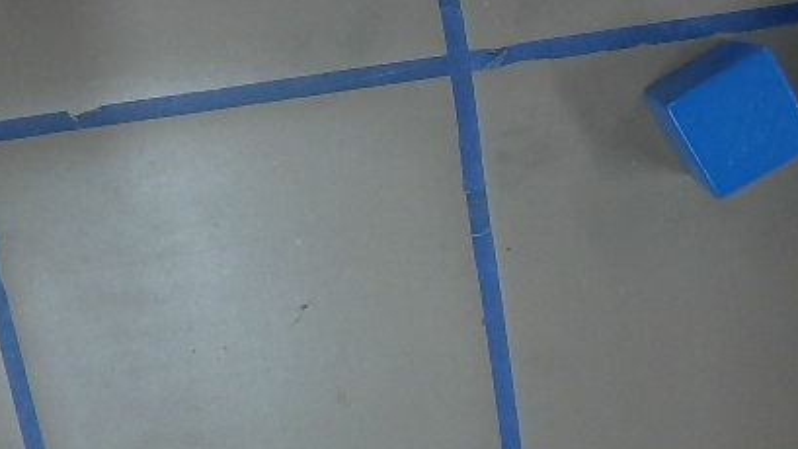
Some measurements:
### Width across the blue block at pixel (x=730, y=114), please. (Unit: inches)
2 in

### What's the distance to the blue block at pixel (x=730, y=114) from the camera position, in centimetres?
38 cm

